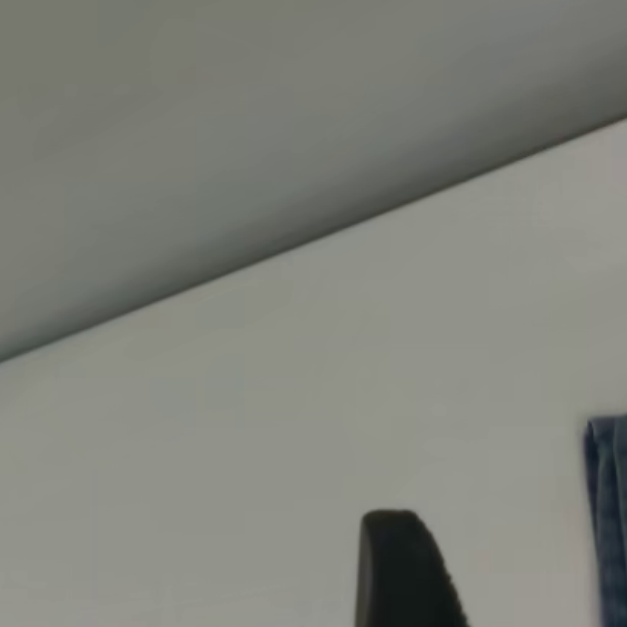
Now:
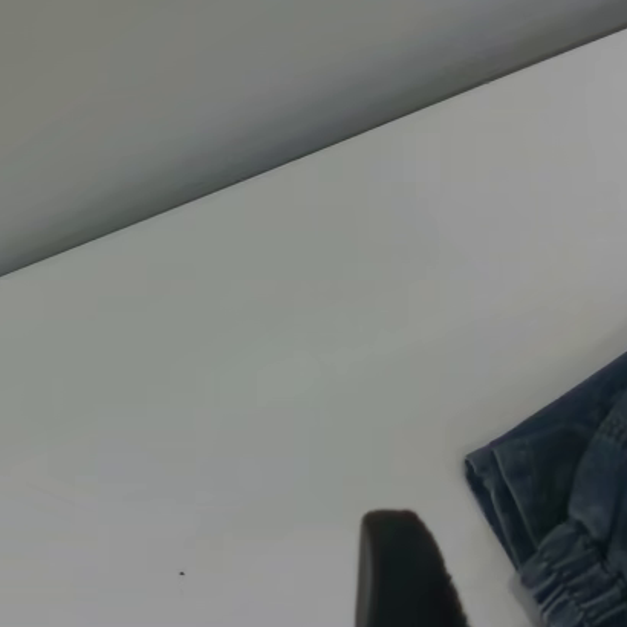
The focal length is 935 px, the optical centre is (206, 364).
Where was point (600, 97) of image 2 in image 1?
out of view
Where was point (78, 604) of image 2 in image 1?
out of view
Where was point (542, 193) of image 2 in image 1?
out of view
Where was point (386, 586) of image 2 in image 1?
on the gripper
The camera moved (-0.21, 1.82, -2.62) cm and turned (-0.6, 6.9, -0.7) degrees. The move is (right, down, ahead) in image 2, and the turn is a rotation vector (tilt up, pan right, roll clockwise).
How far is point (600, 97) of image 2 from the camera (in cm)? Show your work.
Same point in image 1: out of view, so can't triangulate
Depth by eye ≈ 49.5 cm
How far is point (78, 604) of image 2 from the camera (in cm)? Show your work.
Same point in image 1: out of view, so can't triangulate
Depth by eye ≈ 52.7 cm
